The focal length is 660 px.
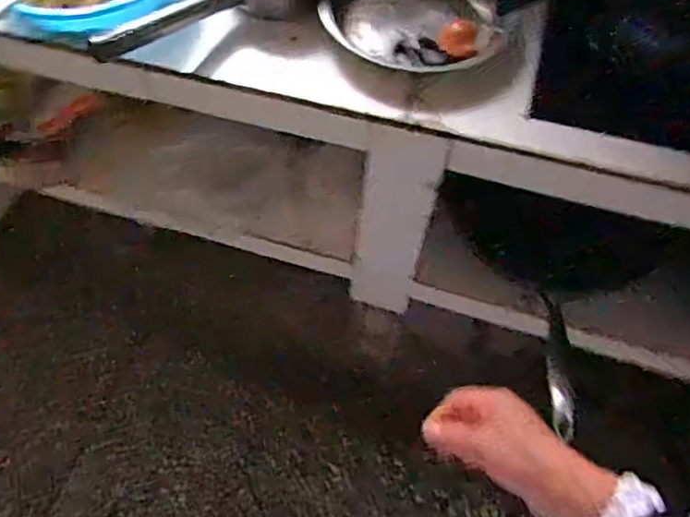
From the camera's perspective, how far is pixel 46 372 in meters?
1.339

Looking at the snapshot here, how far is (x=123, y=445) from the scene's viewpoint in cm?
129.4

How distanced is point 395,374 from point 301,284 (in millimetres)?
250

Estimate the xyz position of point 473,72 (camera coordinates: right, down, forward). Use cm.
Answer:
(15.6, -23.5, 81.7)

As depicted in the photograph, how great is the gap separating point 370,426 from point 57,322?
0.678 metres

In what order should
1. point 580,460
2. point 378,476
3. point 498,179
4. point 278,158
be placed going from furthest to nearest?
point 378,476 → point 278,158 → point 498,179 → point 580,460

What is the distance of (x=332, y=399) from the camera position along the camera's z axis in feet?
4.312

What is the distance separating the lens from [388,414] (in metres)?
1.283

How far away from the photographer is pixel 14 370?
4.386 feet

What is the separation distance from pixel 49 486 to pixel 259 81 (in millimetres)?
919

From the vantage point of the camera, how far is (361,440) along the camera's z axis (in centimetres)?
129.1

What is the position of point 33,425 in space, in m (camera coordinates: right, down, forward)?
(-0.629, 0.330, 1.297)

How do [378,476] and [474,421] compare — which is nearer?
[474,421]

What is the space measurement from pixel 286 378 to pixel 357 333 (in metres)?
0.172

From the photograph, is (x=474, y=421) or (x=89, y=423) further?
(x=89, y=423)

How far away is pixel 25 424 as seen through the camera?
129.7 centimetres

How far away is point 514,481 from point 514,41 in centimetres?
50.0

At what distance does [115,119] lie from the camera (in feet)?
3.850

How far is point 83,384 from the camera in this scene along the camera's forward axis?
52.20 inches

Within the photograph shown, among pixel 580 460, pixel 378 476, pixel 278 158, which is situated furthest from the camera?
pixel 378 476

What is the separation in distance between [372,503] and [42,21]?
987 millimetres

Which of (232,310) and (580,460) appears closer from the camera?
(580,460)

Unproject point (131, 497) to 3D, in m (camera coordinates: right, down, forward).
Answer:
(-0.407, 0.441, 1.254)
